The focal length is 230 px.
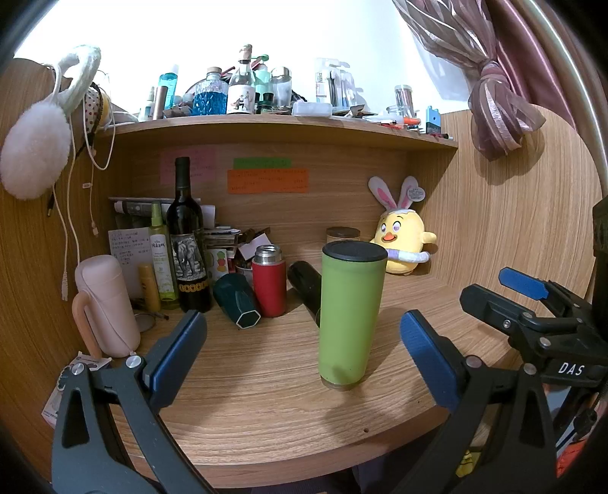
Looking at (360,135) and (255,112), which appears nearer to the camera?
(255,112)

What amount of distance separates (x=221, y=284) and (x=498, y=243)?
56.9 centimetres

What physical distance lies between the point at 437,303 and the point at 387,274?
0.596 feet

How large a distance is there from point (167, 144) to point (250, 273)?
1.186 ft

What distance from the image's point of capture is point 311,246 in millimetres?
652

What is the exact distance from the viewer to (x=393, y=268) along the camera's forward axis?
57.8cm

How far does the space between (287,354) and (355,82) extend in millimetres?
718

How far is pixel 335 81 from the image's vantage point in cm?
49.0

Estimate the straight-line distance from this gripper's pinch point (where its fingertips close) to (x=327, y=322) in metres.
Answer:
0.113

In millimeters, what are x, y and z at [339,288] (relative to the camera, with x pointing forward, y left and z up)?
(212, -33, -39)

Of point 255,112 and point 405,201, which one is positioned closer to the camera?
point 255,112

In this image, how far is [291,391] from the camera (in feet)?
0.824

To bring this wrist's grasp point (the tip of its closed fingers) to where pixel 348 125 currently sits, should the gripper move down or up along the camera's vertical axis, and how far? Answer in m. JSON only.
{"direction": "up", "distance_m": 0.249}

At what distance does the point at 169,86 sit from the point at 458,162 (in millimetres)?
681

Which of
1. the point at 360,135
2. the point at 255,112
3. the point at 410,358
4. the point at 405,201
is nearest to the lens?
the point at 410,358

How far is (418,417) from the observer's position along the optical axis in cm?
19.7

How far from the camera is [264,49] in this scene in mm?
469

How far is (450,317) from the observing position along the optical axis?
1.280 ft

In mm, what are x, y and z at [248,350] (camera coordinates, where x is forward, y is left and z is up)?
(326, 84, -160)

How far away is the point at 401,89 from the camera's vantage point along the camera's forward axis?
0.519 m

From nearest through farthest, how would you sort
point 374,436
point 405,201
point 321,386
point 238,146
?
point 374,436 < point 321,386 < point 238,146 < point 405,201

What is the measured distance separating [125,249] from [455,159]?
76.7cm

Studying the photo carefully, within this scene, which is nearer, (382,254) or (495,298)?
(495,298)

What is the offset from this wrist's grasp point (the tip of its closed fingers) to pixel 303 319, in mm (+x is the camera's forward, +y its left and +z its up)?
(287, -1, -99)

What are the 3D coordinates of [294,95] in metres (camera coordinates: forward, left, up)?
(0.445, 0.021, 0.339)

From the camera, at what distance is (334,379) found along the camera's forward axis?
24.6 cm

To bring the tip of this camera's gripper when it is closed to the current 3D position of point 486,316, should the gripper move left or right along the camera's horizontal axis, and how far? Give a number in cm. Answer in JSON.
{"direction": "right", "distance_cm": 10.5}
